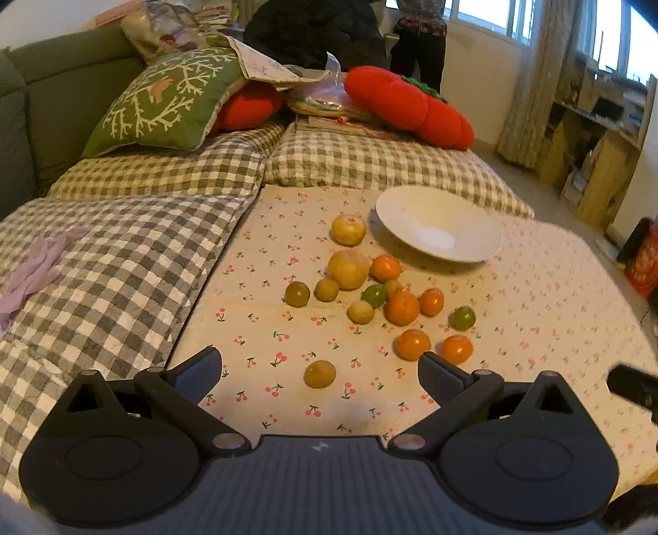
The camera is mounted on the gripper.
Based on this photo, what's the distance between the shallow white ceramic plate at 438,224 and the lone yellow-green round fruit at 320,374? -> They're about 14.0 inches apart.
Could you figure out which of the lone yellow-green round fruit at 320,374 and the cherry-print tablecloth at 255,329 is farther away? -> The cherry-print tablecloth is deeper.
Distance of the shallow white ceramic plate at 438,224 from the lens? -> Depth: 19.7 inches.
Distance of the cherry-print tablecloth at 255,329 relative to point 251,324? -> 0.4 inches or so.
Guess how far point 404,26 is from the lens. -> Maybe 59.1 inches.
What's the distance from my viewpoint to point 384,344? -> Maybe 12.9 inches.
How far is point 404,26 to point 384,344? -> 87.6 inches
